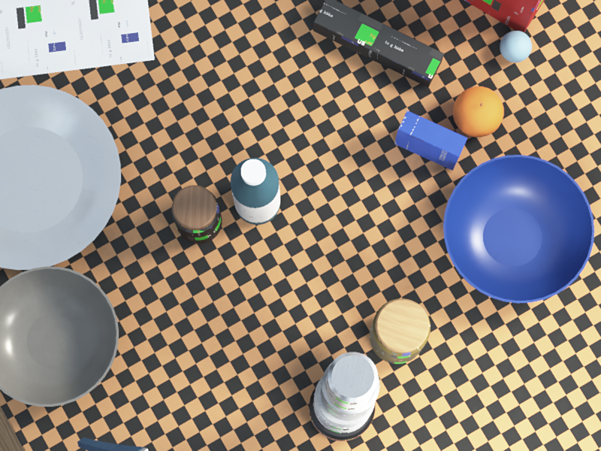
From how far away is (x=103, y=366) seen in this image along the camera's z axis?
6.580 ft

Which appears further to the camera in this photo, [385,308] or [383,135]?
[383,135]

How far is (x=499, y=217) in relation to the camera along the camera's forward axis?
81.42 inches

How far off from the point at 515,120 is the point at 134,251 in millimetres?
542

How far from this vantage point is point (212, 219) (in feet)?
6.458

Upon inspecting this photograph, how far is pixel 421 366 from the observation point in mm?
2034

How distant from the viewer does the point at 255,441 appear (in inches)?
79.37

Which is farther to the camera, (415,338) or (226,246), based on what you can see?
(226,246)

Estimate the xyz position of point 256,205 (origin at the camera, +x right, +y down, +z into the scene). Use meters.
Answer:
(-0.055, -0.025, 1.948)

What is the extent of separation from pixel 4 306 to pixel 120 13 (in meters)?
0.431

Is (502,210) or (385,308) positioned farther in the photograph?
(502,210)

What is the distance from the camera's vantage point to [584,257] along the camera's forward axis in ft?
6.577

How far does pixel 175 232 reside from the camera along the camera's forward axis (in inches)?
81.45

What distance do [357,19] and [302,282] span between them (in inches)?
14.15

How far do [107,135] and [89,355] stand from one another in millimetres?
293

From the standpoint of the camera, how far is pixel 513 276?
2.050 m

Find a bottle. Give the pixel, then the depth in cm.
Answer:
[255,191], 192.1 cm

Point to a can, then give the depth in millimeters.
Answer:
(351, 381), 1630 millimeters

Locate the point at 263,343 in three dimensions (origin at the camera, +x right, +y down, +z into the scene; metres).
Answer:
(-0.049, 0.155, 2.040)
